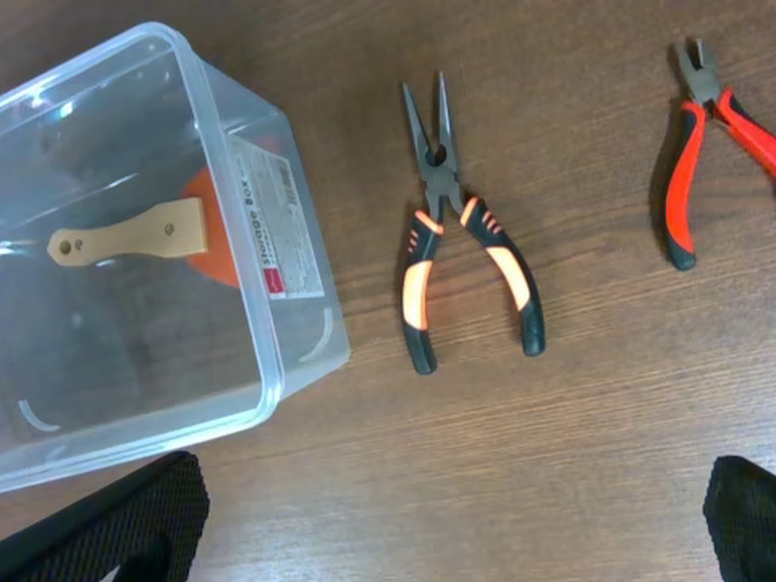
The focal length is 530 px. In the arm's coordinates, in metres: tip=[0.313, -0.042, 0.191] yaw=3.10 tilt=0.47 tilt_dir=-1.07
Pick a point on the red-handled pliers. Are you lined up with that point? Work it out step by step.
Red-handled pliers: pixel (715, 99)
Where the gripper would land: (547, 345)
Offset right in the image ~ 0.081 m
Offset up in the image ~ 0.124 m
Image right, in the arm's axes = (cos(yaw), sin(yaw)) = (cos(3.10), sin(3.10)) = (-0.999, 0.042)
Image up, in the arm's axes = (-sin(yaw), cos(yaw)) = (-0.042, -0.999)
Move = offset right * image right + offset up * image up = 0.081 * (-0.999, 0.042) + 0.124 * (-0.042, -0.999) = (-0.086, -0.120) m
Goal = tip + move = (0.313, -0.042) + (-0.086, -0.120) = (0.227, -0.162) m
Length of the move = sqrt((-0.086)**2 + (-0.120)**2) = 0.148 m
Lined up (within 0.02 m)? 0.148 >= 0.02, so no
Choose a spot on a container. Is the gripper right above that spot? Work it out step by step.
Container: pixel (120, 358)
Where the gripper would land: (547, 345)
Offset right in the image ~ -0.297 m
Offset up in the image ~ -0.022 m
Image right, in the arm's axes = (cos(yaw), sin(yaw)) = (cos(3.10), sin(3.10)) = (-0.999, 0.042)
Image up, in the arm's axes = (-sin(yaw), cos(yaw)) = (-0.042, -0.999)
Move = offset right * image right + offset up * image up = -0.297 * (-0.999, 0.042) + (-0.022) * (-0.042, -0.999) = (0.298, 0.010) m
Goal = tip + move = (0.313, -0.042) + (0.298, 0.010) = (0.611, -0.032) m
Length of the move = sqrt(0.298**2 + 0.010**2) = 0.298 m
Lined up (within 0.02 m)? 0.298 >= 0.02, so no
